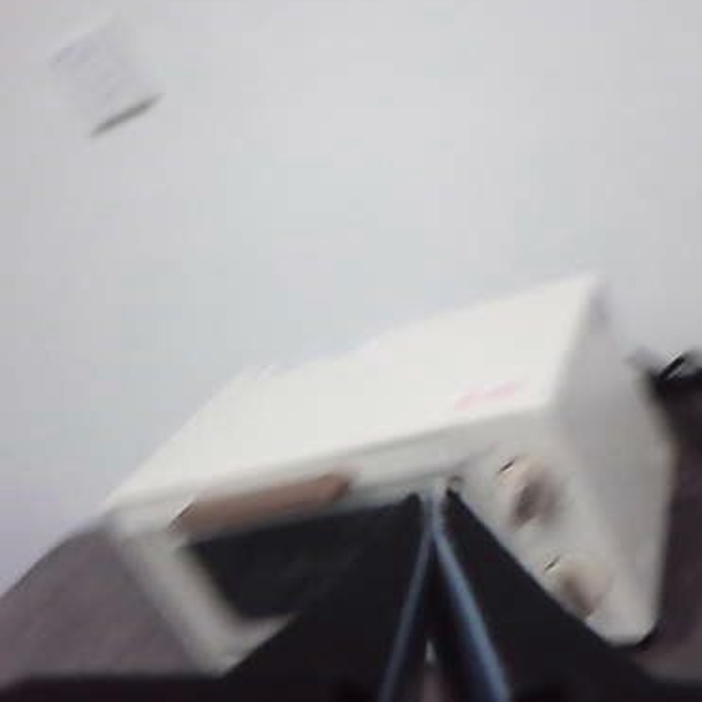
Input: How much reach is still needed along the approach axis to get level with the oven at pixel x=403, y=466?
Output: 35.0cm.
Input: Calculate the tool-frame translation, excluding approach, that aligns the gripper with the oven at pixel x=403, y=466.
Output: 2.1cm to the left; 18.8cm down.
